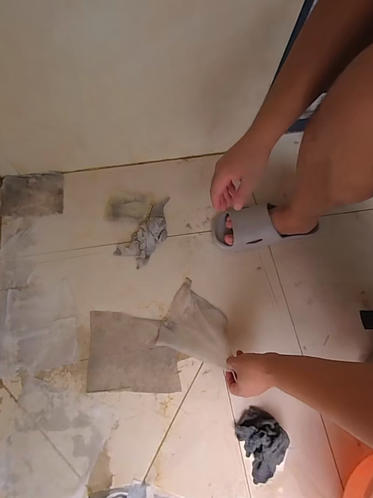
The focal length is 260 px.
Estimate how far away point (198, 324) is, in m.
0.54
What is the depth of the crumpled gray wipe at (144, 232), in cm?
62.8
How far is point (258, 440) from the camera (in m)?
0.47
